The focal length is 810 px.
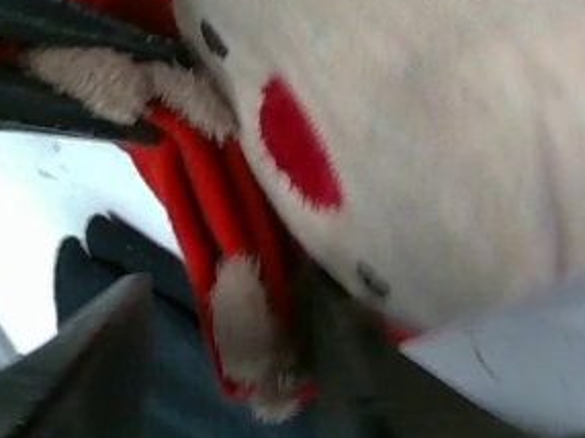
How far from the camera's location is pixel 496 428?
0.265 feet

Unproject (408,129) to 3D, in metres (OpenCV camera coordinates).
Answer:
(0.015, -0.012, 0.105)

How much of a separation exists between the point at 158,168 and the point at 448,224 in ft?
0.175

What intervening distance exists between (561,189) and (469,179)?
1.1cm

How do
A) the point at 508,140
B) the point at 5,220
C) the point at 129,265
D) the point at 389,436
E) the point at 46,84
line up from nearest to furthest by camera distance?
the point at 389,436 → the point at 508,140 → the point at 46,84 → the point at 129,265 → the point at 5,220

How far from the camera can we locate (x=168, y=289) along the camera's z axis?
186 mm

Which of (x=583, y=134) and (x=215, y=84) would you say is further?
(x=215, y=84)

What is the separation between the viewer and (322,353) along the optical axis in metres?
0.125

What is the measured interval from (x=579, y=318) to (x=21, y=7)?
0.093 m

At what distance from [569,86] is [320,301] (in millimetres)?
55

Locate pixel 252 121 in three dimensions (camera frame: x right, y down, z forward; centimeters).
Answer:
(-0.6, -1.5, 12.3)

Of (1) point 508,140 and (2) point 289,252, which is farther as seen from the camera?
(2) point 289,252

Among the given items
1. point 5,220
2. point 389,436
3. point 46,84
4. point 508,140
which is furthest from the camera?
point 5,220

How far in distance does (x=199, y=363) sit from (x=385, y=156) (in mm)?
97

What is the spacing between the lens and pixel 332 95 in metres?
0.108

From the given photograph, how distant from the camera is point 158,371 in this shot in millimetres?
207

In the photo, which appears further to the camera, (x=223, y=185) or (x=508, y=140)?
(x=223, y=185)

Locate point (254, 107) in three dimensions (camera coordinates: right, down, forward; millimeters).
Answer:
(-6, -17, 120)

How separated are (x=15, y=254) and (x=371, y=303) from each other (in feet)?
0.534

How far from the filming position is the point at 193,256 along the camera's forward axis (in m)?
0.138

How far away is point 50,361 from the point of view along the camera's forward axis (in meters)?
0.101

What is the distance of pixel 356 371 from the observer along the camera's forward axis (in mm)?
98

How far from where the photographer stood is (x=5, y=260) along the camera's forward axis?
262mm
